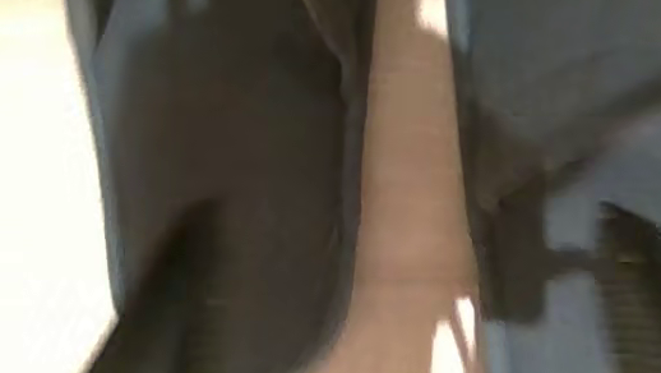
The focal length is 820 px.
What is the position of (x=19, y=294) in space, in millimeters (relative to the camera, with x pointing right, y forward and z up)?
(-102, 272, -36)

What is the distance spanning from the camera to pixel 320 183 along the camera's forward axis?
0.267m

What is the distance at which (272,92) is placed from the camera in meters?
0.266

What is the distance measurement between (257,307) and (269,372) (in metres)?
0.023

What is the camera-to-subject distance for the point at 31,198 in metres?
0.270

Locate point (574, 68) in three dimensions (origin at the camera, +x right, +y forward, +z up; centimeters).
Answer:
(7.4, 25.6, 3.5)

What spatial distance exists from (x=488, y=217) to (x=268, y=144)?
0.241ft

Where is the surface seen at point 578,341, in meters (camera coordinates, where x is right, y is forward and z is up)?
(0.077, 0.255, -0.049)

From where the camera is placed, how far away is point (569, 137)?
255 millimetres

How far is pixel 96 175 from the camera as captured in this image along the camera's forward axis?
26.9 cm

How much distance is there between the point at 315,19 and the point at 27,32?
9.1cm

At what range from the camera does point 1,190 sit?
0.884 ft

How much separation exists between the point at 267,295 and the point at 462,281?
6.4cm

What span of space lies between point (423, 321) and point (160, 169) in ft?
0.323

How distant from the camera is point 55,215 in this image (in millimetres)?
270

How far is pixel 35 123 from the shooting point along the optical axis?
0.268 m

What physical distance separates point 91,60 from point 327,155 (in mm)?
79

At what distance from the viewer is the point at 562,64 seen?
257mm
